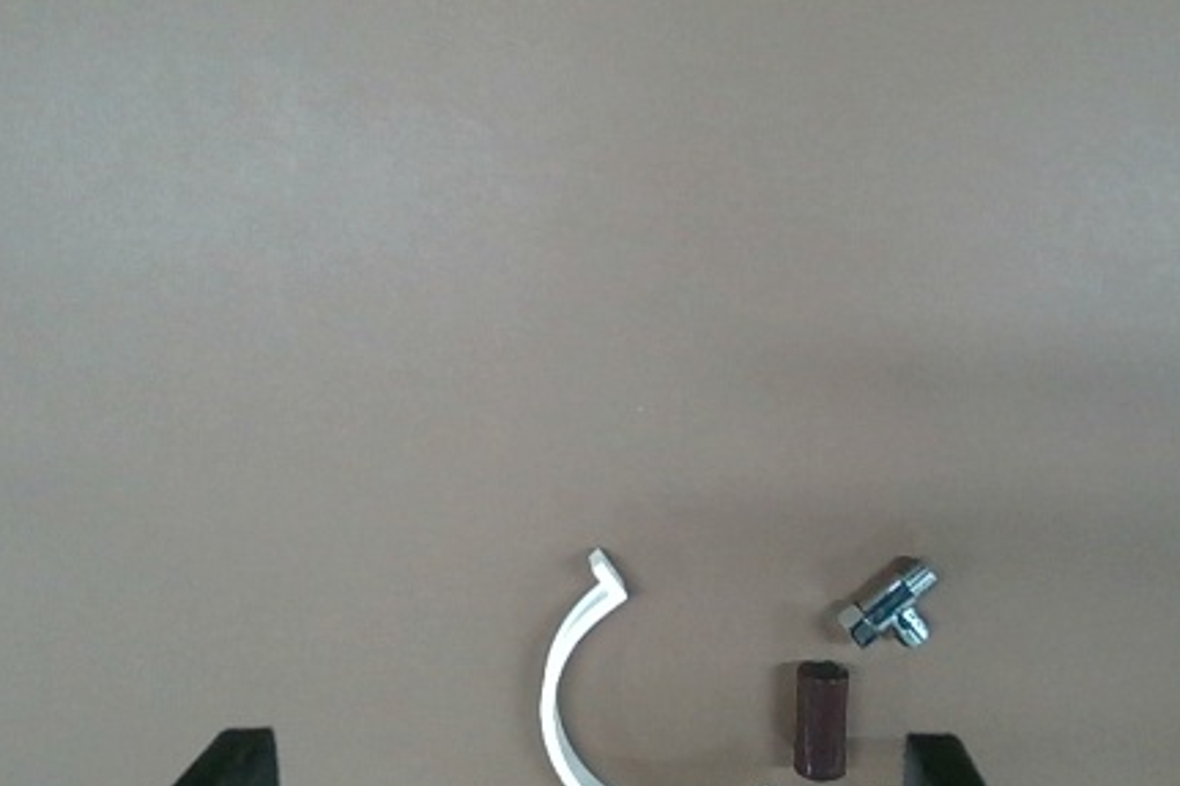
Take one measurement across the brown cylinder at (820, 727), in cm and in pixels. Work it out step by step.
True span ≈ 6.7 cm
Edge pixels: (818, 779), (823, 661)
Span in the image = sqrt((823 - 818)^2 + (779 - 661)^2) = 118 px
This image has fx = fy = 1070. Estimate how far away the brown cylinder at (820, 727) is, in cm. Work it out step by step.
Depth = focal length * true span / span in the image = 1070 * 6.7 / 118 = 60.8 cm
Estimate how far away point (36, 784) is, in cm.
60.4
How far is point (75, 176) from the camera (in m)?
0.56
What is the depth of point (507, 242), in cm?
57.7
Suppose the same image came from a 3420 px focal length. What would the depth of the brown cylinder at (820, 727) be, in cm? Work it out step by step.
Depth = focal length * true span / span in the image = 3420 * 6.7 / 118 = 194.2 cm
